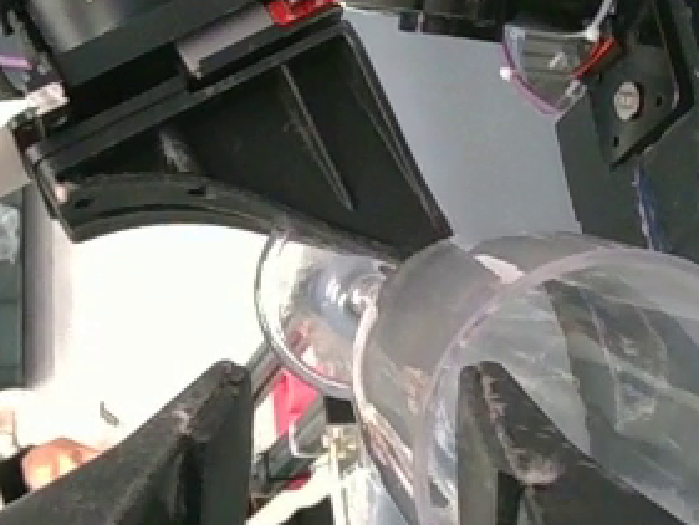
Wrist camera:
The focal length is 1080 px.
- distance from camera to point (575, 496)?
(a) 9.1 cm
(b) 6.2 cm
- (a)
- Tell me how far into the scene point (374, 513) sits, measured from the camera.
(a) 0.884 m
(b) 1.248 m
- (a)
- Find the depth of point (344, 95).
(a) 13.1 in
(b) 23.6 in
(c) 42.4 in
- (a)
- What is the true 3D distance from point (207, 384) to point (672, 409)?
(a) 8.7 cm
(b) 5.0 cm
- (a)
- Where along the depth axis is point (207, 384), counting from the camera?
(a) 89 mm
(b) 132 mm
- (b)
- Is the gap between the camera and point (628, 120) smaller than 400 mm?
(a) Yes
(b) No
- (b)
